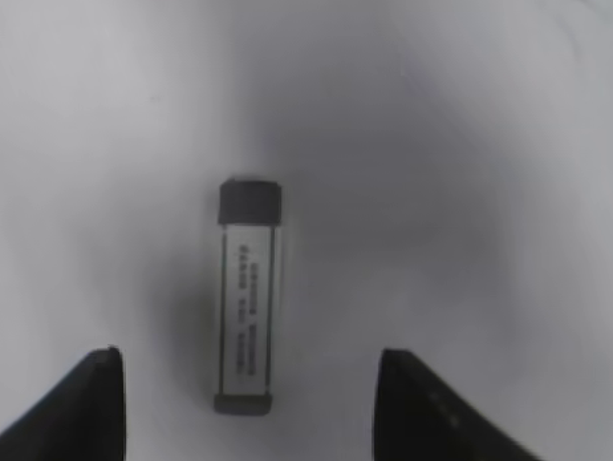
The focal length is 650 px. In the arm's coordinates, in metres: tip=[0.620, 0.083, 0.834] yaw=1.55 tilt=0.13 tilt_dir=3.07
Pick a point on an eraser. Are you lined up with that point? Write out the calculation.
Eraser: pixel (251, 292)
Going straight down, the gripper lands at: (245, 319)
Offset right in the image ~ 0.002 m
Offset up in the image ~ 0.008 m
Image right, in the arm's axes = (cos(yaw), sin(yaw)) = (cos(1.55), sin(1.55)) = (0.021, 1.000)
Image up, in the arm's axes = (-sin(yaw), cos(yaw)) = (-1.000, 0.021)
Move = offset right * image right + offset up * image up = 0.002 * (0.021, 1.000) + 0.008 * (-1.000, 0.021) = (-0.008, 0.002) m
Goal = tip + move = (0.620, 0.083) + (-0.008, 0.002) = (0.612, 0.085) m
Length of the move = sqrt((-0.008)**2 + 0.002**2) = 0.008 m
Lined up (within 0.02 m)? 0.008 < 0.02, so yes
